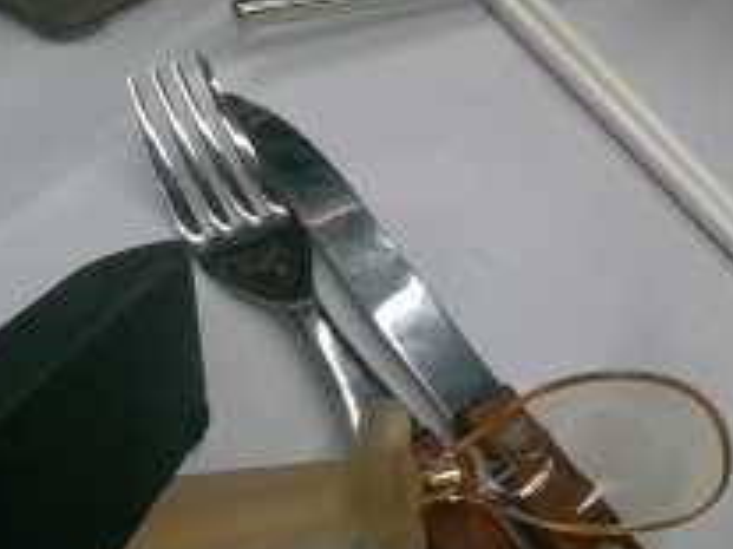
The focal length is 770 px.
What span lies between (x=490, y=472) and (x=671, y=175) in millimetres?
106

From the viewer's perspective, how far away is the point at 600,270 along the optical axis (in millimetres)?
177

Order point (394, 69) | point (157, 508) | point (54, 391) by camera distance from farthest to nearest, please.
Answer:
1. point (394, 69)
2. point (157, 508)
3. point (54, 391)

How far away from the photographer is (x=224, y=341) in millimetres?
161

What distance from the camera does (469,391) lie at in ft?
0.49

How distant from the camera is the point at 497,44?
0.757 ft

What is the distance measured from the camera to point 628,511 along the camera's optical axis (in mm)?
140

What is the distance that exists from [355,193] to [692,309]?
85 millimetres

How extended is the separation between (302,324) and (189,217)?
39mm

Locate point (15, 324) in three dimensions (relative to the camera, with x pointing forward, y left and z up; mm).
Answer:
(76, 32, -4)

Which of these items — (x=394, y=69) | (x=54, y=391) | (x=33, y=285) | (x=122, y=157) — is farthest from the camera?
(x=394, y=69)

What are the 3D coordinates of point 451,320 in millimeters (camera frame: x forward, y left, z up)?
(159, -18, -9)

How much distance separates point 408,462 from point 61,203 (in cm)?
10.6

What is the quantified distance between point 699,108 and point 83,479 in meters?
0.20

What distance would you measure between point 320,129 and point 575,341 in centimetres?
8.6

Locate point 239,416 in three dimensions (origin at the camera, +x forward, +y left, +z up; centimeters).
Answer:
(15.2, 2.3, -2.6)

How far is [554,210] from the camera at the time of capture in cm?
18.8

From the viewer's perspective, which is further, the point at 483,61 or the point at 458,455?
the point at 483,61

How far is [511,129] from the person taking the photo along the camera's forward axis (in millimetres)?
206

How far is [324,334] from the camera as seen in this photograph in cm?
15.6

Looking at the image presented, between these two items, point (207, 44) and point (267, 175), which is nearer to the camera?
point (267, 175)

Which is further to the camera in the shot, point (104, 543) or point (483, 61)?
point (483, 61)

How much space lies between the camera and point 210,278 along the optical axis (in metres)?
0.17
